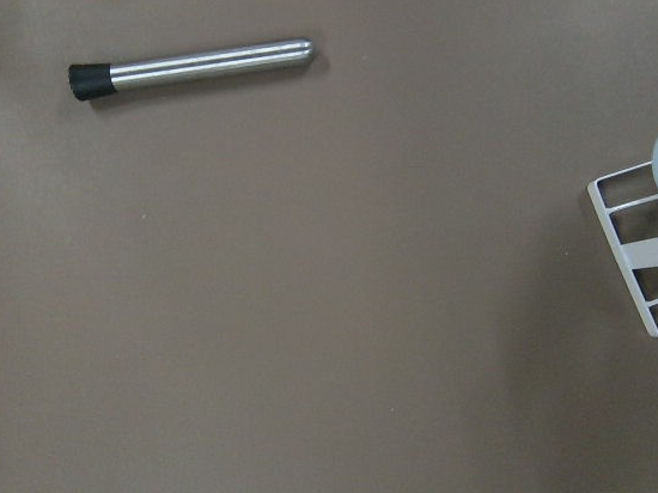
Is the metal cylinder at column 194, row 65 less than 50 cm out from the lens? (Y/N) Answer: Y
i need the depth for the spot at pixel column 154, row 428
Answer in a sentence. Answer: The spot at pixel column 154, row 428 sits 41.6 cm from the camera.
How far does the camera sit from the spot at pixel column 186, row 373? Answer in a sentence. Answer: The distance from the camera to the spot at pixel column 186, row 373 is 41.9 cm.
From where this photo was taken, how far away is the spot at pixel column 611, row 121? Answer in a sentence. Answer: By my estimate, the spot at pixel column 611, row 121 is 43.0 cm from the camera.
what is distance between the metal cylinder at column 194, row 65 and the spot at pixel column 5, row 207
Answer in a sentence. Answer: The vector from the metal cylinder at column 194, row 65 to the spot at pixel column 5, row 207 has a length of 18.2 cm.
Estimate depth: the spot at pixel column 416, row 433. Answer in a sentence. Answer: The distance between the lens and the spot at pixel column 416, row 433 is 42.1 cm.
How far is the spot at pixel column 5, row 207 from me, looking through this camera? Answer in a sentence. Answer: The depth of the spot at pixel column 5, row 207 is 42.0 cm.
